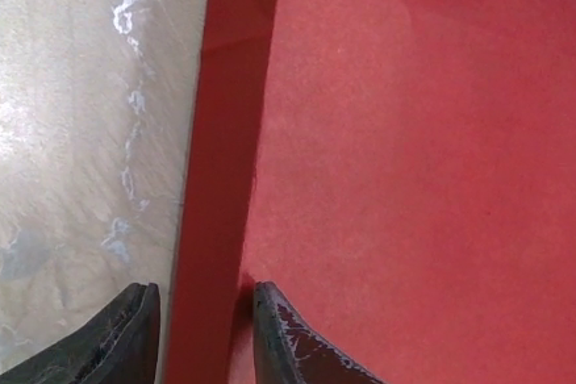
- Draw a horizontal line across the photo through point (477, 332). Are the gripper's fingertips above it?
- yes
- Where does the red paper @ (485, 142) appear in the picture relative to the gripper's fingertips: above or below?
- above
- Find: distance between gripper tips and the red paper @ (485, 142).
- 11.3 centimeters
